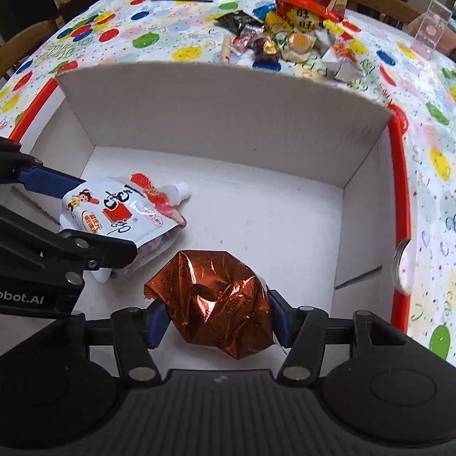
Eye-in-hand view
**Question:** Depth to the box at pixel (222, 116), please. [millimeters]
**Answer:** 191 millimeters.

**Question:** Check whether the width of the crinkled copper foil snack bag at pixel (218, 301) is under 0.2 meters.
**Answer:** Yes.

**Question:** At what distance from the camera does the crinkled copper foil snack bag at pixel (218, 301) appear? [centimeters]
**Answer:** 12.7 centimeters.

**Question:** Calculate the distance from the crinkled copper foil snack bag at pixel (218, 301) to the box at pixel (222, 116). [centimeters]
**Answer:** 14.1 centimeters.

